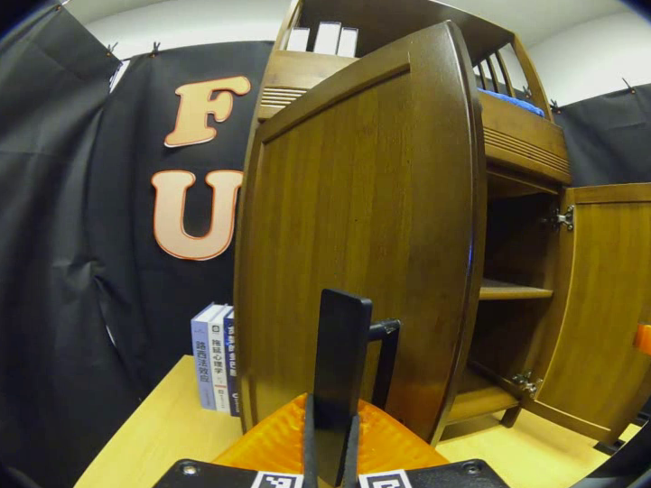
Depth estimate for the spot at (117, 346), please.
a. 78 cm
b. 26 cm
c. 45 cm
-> a
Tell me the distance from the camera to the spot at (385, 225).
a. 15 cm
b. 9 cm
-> a
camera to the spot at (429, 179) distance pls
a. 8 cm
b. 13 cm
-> b
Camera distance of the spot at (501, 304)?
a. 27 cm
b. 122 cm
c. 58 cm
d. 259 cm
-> c
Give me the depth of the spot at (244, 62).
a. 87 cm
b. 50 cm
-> a
